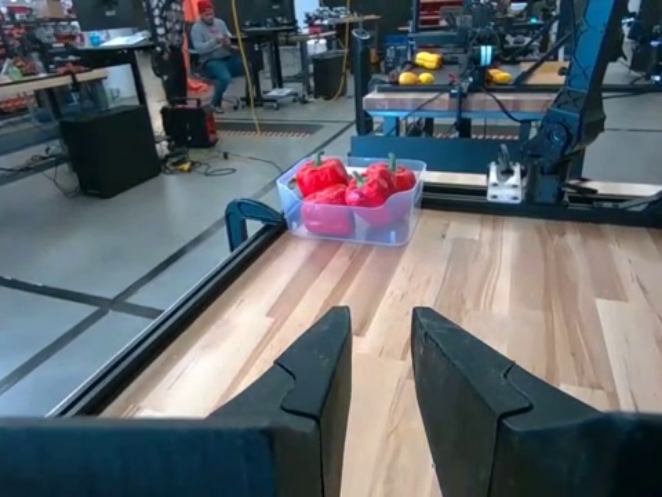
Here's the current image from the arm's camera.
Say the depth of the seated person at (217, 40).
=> Approximately 4.77 m.
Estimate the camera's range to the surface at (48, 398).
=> Approximately 1.58 m.
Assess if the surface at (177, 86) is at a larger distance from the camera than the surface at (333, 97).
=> No.
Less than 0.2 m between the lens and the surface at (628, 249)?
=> No.
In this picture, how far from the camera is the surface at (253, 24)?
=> Approximately 4.96 m.
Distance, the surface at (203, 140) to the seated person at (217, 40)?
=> Approximately 1.31 m.
